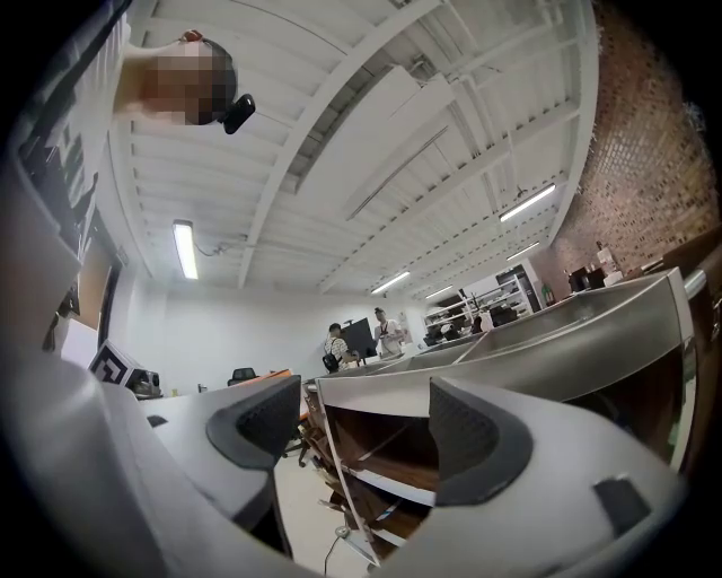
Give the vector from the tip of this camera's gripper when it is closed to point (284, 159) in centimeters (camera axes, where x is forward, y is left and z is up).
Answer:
(110.6, 67.5, 119.5)

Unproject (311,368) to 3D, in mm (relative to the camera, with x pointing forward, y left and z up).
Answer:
(3144, 1004, -1581)

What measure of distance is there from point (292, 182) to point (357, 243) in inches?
61.07

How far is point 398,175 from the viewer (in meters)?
1.788

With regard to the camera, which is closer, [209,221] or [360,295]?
[209,221]

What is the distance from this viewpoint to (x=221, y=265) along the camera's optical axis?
2.359 meters

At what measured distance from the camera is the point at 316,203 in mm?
1576

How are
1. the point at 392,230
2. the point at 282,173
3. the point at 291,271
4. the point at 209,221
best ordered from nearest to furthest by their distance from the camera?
the point at 282,173 < the point at 209,221 < the point at 392,230 < the point at 291,271

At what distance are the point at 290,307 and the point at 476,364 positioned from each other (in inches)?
144.02

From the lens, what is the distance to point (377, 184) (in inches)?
61.20

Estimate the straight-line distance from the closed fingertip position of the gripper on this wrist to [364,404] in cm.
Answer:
28.7

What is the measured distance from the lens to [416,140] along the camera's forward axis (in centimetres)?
115.6

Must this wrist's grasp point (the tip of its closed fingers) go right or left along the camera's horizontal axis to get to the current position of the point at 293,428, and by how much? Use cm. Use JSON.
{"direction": "left", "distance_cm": 3.1}

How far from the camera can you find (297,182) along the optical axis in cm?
157.0

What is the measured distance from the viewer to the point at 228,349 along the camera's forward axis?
2351 mm

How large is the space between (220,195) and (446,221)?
11.209ft

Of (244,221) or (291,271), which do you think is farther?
(291,271)

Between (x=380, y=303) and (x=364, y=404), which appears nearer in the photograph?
(x=364, y=404)

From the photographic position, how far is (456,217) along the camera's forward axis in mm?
2745

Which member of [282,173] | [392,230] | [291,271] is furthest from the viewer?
[291,271]

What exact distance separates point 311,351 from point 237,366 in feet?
4.693

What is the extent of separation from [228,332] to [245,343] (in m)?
0.357

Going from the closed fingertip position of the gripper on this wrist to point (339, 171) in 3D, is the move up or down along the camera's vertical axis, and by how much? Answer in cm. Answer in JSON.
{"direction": "up", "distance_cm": 108.0}

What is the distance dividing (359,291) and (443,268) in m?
2.489

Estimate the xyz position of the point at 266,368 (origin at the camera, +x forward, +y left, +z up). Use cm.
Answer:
(262.8, 168.9, -140.4)

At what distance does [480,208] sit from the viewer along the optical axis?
101.76 inches

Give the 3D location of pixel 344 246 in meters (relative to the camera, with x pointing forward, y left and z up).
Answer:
(2.934, 0.312, 0.750)
